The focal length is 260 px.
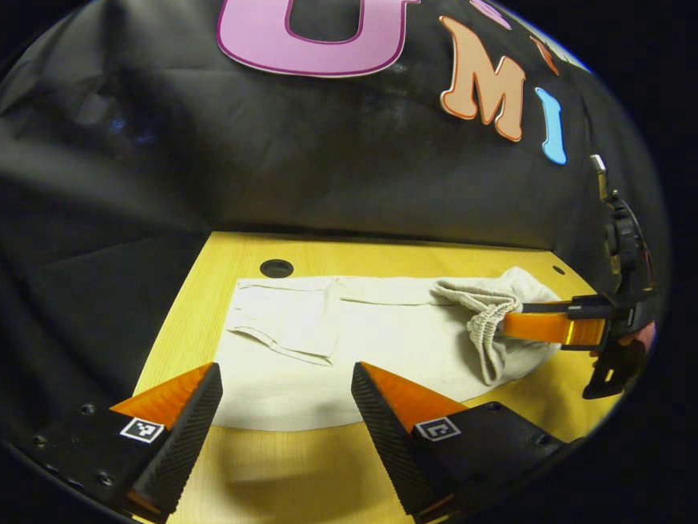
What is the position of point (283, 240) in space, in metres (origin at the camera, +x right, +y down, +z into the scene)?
(-0.126, -0.048, 0.483)

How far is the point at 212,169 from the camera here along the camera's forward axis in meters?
0.345

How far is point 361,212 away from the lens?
1.571 ft

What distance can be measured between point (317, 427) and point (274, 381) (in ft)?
0.225

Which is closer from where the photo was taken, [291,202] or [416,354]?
[416,354]

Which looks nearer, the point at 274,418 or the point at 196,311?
the point at 274,418

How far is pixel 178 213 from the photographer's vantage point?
0.374 meters

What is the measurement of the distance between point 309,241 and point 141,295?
35.3cm

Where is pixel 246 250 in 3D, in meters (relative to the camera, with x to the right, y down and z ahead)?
(-0.181, -0.023, 0.429)

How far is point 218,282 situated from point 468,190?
0.521m

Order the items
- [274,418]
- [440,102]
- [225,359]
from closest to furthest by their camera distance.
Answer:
[274,418]
[225,359]
[440,102]

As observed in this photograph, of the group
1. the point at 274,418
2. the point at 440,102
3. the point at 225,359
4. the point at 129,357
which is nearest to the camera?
the point at 274,418

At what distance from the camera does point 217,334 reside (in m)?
0.253

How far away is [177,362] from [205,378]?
0.145 meters

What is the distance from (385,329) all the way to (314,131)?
338 millimetres

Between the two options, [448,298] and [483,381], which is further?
[448,298]

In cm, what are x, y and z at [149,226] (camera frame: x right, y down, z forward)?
(-35.2, -7.4, 35.4)

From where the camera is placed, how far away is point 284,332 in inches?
10.91

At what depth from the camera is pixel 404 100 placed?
337 mm

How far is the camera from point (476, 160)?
0.444m

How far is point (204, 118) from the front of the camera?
27.9 cm

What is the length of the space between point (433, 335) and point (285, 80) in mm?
449

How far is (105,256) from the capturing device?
0.308m
